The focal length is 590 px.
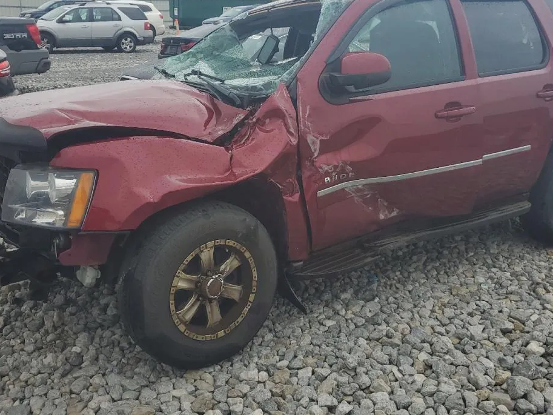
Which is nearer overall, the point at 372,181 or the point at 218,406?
the point at 218,406

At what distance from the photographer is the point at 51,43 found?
63.1 ft

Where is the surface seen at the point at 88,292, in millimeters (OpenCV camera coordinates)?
(-1210, 544, 3841)

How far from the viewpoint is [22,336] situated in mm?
3360

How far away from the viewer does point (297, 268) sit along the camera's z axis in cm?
327

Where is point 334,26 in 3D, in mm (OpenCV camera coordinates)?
(325, -1008, 3262)

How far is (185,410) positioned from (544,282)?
2568mm

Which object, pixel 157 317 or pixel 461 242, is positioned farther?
pixel 461 242

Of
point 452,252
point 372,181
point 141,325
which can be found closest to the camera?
point 141,325

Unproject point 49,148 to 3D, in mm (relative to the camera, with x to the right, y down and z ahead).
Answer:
(-1023, -265, 2669)

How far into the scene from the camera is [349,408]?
275 cm

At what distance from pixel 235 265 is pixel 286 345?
62 centimetres

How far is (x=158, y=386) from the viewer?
2.93m

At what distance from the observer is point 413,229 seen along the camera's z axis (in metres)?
3.70

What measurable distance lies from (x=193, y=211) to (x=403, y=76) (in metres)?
1.52

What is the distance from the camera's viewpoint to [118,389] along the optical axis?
2913 millimetres

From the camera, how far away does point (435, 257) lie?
14.3 ft

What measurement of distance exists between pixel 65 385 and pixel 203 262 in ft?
3.01

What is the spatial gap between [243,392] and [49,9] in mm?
23451

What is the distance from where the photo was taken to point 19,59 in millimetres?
9555

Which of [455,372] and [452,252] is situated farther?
[452,252]

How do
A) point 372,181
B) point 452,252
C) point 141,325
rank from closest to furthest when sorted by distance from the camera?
1. point 141,325
2. point 372,181
3. point 452,252

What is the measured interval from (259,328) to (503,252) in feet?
7.39
